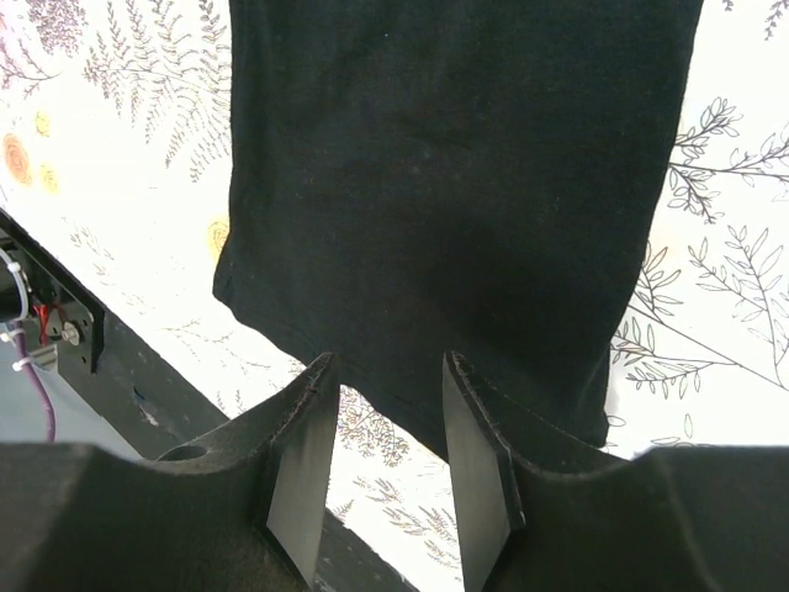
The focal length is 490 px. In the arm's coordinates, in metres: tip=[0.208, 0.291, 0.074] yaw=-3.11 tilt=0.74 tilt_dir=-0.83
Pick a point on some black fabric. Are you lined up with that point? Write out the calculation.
Black fabric: pixel (450, 160)
Spot straight below the gripper: (451, 319)
Offset right in the picture ≈ -0.003 m
Offset up in the picture ≈ 0.058 m
Picture right, in the arm's axes = (cos(yaw), sin(yaw)) = (cos(-3.11), sin(-3.11)) = (-1.000, -0.032)
Picture up, in the arm's axes = (-sin(yaw), cos(yaw)) = (0.032, -1.000)
Move = offset right × picture right + offset up × picture up = -0.003 × (-1.000, -0.032) + 0.058 × (0.032, -1.000) = (0.005, -0.058) m
Target = tip + move = (0.208, 0.291) + (0.005, -0.058) = (0.213, 0.233) m
Length of the move = √(0.005² + (-0.058)²) = 0.058 m
Lined up (within 0.02 m)? 0.058 ≥ 0.02, so no
